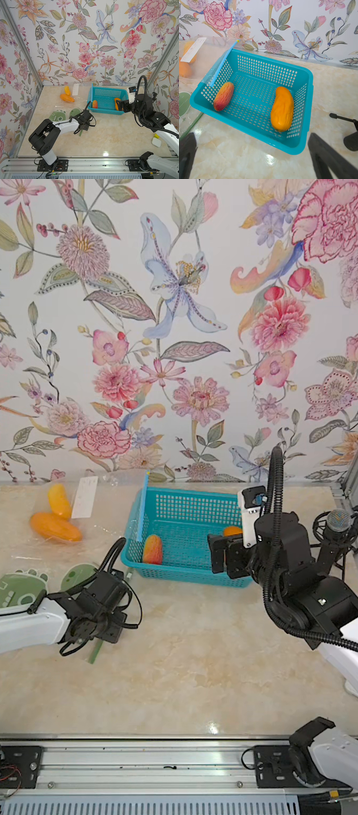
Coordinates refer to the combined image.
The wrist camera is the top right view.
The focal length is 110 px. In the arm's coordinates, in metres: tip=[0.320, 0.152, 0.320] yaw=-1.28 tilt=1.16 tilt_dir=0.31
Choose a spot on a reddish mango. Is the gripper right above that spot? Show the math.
Reddish mango: at (223, 96)
Spot straight below the gripper: (259, 166)
Offset right in the image ≈ -0.125 m
Offset up in the image ≈ 0.191 m
Image right, in the arm's axes = (cos(yaw), sin(yaw)) = (cos(-1.28), sin(-1.28)) = (0.287, -0.958)
Image up, in the arm's axes = (-sin(yaw), cos(yaw)) = (0.958, 0.287)
Move = offset right × image right + offset up × image up = -0.125 × (0.287, -0.958) + 0.191 × (0.958, 0.287) = (0.147, 0.175) m
Goal = tip + move = (0.320, 0.152) + (0.147, 0.175) = (0.467, 0.327) m
Length of the move = √(0.147² + 0.175²) = 0.229 m
Lined up (within 0.02 m)? 0.229 ≥ 0.02, so no
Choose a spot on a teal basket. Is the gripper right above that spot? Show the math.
Teal basket: at (311, 92)
Spot straight below the gripper: (259, 166)
Offset right in the image ≈ 0.165 m
Offset up in the image ≈ 0.167 m
Image right, in the arm's axes = (cos(yaw), sin(yaw)) = (cos(-1.28), sin(-1.28)) = (0.287, -0.958)
Image up, in the arm's axes = (-sin(yaw), cos(yaw)) = (0.958, 0.287)
Move = offset right × image right + offset up × image up = 0.165 × (0.287, -0.958) + 0.167 × (0.958, 0.287) = (0.207, -0.110) m
Goal = tip + move = (0.320, 0.152) + (0.207, -0.110) = (0.527, 0.042) m
Length of the move = √(0.207² + (-0.110)²) = 0.234 m
Lined up (within 0.02 m)? 0.234 ≥ 0.02, so no
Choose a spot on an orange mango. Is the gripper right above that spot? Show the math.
Orange mango: at (282, 108)
Spot straight below the gripper: (259, 166)
Offset right in the image ≈ 0.080 m
Offset up in the image ≈ 0.138 m
Image right, in the arm's axes = (cos(yaw), sin(yaw)) = (cos(-1.28), sin(-1.28)) = (0.287, -0.958)
Image up, in the arm's axes = (-sin(yaw), cos(yaw)) = (0.958, 0.287)
Move = offset right × image right + offset up × image up = 0.080 × (0.287, -0.958) + 0.138 × (0.958, 0.287) = (0.155, -0.037) m
Goal = tip + move = (0.320, 0.152) + (0.155, -0.037) = (0.475, 0.115) m
Length of the move = √(0.155² + (-0.037)²) = 0.159 m
Lined up (within 0.02 m)? 0.159 ≥ 0.02, so no
